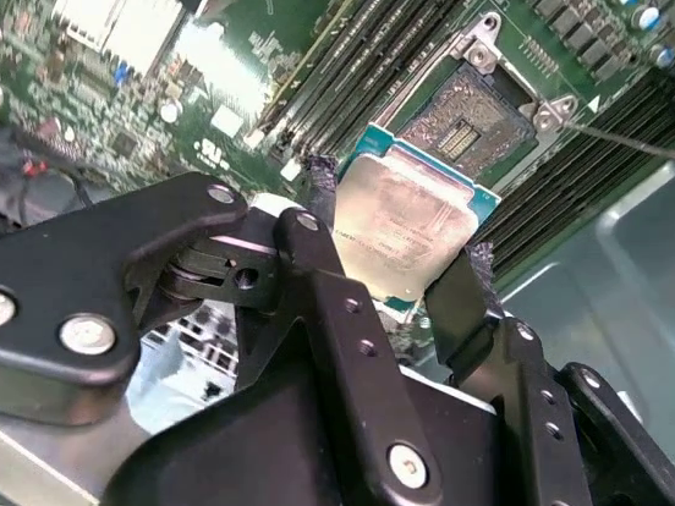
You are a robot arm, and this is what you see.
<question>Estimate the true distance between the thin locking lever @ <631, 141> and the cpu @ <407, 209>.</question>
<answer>Approx. 16.3 cm.</answer>
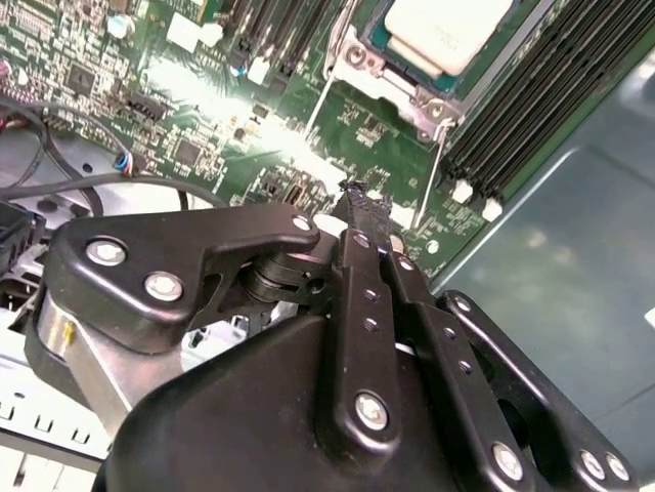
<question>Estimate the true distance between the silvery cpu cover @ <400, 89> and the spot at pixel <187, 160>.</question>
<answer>Approx. 11.5 cm.</answer>
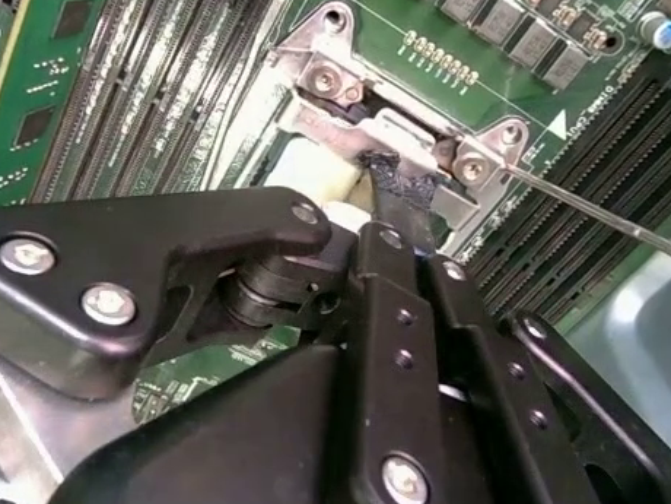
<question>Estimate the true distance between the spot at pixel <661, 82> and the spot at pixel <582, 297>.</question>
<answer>Approx. 7.4 cm.</answer>
